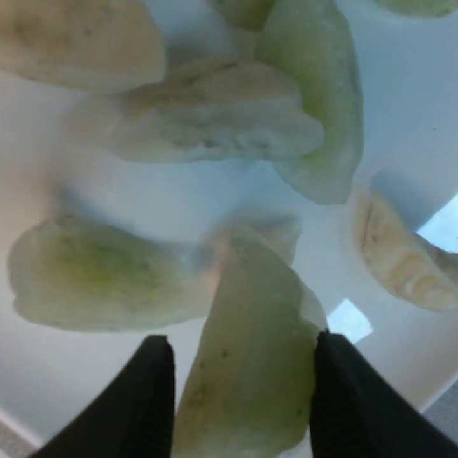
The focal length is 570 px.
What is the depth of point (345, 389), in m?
0.093
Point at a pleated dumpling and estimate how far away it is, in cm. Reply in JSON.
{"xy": [419, 268], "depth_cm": 17.4}
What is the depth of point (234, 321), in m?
0.133
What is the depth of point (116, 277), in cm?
15.9
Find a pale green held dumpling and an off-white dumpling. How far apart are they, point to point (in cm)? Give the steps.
Pale green held dumpling: at (247, 374), depth ≈ 12.2 cm
Off-white dumpling: at (203, 121), depth ≈ 15.0 cm
Difference across the image ≈ 6.0 cm
Depth difference = 15.0 − 12.2 = 2.8 cm
Total distance = √(difference across the image² + depth difference²) = √(6.0² + 2.8²) = 6.6 cm
